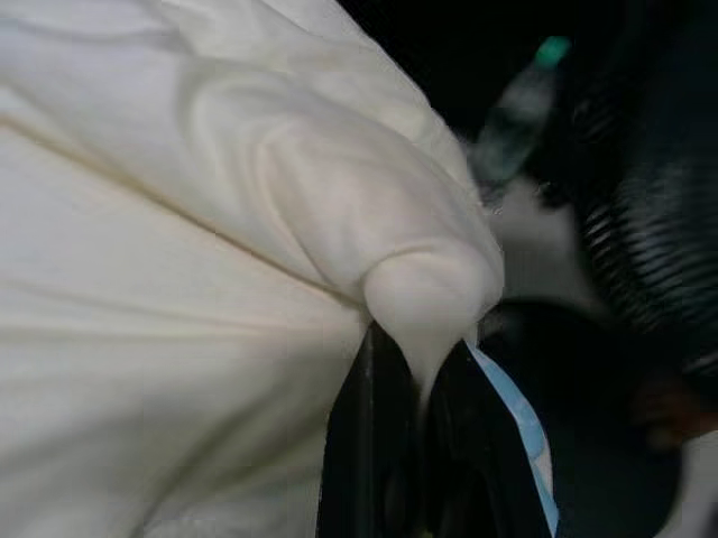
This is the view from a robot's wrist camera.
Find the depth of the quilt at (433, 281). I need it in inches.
3.0in.
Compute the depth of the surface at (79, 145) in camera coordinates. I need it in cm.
9.6cm.
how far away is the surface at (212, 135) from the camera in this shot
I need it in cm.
9.3cm.
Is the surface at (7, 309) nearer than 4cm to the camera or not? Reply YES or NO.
NO.
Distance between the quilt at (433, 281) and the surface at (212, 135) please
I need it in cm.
5.5cm.
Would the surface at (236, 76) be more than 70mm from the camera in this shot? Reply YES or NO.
YES.
